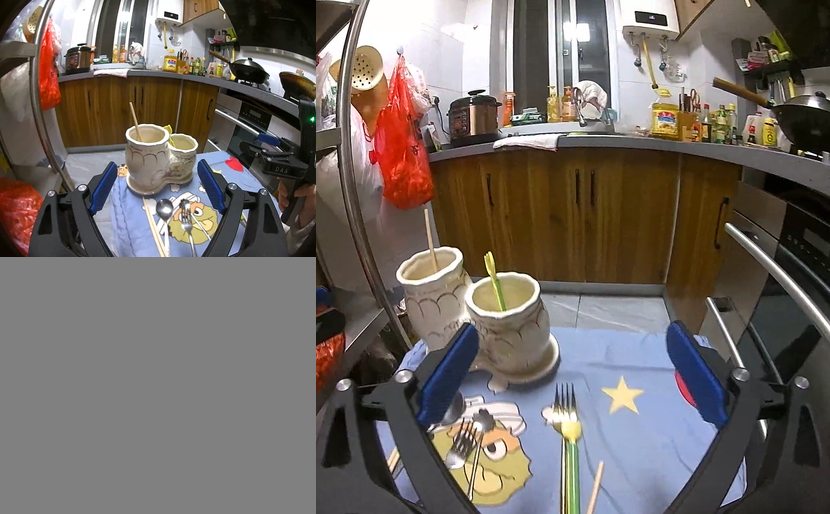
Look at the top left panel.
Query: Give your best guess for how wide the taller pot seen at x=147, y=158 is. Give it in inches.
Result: about 3.5 inches
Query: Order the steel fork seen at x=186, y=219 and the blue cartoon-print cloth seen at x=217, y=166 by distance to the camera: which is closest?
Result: the steel fork
